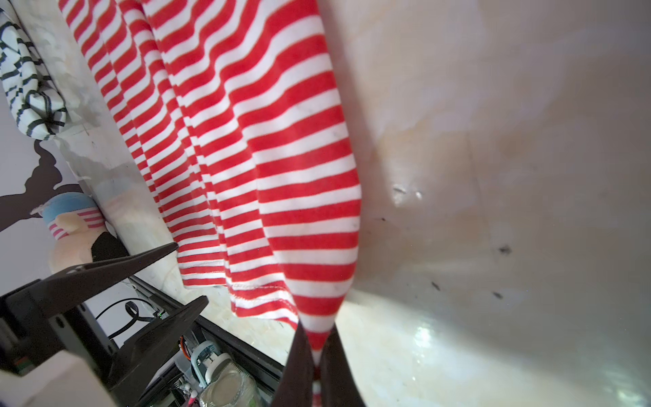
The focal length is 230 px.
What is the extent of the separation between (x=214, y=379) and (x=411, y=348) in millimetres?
237

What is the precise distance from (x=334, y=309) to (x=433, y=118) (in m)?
0.07

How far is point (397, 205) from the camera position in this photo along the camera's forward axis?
0.258 feet

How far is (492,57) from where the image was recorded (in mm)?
51

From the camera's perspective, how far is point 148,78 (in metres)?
0.13

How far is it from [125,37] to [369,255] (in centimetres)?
17.0

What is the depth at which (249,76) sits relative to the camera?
80mm

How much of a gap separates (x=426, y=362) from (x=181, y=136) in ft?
0.54

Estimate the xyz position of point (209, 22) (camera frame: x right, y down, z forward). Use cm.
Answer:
(-4.0, -6.0, 8.4)

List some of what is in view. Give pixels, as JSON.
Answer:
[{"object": "cloth", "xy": [264, 158]}]

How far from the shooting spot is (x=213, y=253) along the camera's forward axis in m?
0.17

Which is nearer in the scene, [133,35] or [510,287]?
[510,287]

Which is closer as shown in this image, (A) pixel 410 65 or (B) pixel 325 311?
(A) pixel 410 65

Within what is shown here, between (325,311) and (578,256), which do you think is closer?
(578,256)

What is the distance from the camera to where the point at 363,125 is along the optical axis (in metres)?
0.07

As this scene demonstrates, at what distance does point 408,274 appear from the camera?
0.09m

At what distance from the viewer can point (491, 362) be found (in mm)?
81

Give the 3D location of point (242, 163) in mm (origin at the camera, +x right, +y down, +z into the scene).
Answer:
(-35, -14, 107)
